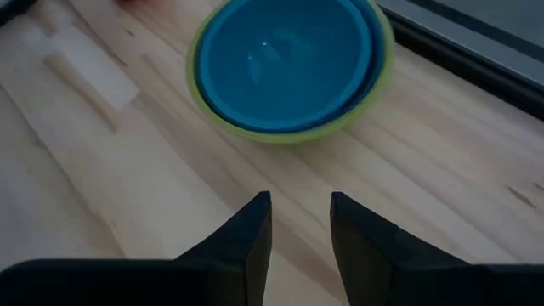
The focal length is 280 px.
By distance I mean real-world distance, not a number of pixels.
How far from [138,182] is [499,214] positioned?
369 millimetres

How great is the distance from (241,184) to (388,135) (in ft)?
0.54

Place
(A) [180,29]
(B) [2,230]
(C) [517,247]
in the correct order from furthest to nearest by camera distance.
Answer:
1. (A) [180,29]
2. (B) [2,230]
3. (C) [517,247]

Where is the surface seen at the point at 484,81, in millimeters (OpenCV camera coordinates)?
(228, -79, 295)

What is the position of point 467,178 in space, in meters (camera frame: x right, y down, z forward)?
(0.188, 0.023, 0.266)

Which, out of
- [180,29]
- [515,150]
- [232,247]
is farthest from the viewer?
[180,29]

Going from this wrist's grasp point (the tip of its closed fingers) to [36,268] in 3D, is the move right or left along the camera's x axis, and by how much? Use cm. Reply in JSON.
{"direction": "left", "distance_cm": 4.1}

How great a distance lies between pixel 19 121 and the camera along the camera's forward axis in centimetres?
37.3

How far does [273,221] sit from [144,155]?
0.17 m

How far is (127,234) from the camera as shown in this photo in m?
0.29

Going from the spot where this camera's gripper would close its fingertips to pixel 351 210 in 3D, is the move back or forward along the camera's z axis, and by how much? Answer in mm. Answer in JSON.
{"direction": "back", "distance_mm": 22}

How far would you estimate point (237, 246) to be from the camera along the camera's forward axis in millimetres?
63

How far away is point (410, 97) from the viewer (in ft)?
1.01

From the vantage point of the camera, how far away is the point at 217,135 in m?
0.32

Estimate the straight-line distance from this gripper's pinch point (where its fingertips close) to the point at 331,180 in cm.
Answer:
18.3

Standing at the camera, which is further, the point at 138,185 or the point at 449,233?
the point at 138,185

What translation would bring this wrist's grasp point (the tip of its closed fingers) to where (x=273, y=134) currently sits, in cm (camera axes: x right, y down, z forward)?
(-1.1, -3.5, 11.7)

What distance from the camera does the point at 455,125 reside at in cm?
28.7

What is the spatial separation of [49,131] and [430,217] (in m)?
0.46

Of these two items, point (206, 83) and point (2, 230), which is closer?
point (206, 83)

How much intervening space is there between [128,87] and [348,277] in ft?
1.25

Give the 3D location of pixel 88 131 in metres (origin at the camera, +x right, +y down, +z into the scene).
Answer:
(-0.238, -0.030, 0.351)

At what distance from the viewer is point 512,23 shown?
31.8cm

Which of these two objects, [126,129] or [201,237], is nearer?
[201,237]

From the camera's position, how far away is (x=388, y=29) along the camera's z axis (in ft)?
0.81

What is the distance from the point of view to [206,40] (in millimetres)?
276

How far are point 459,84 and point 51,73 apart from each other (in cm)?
54.3
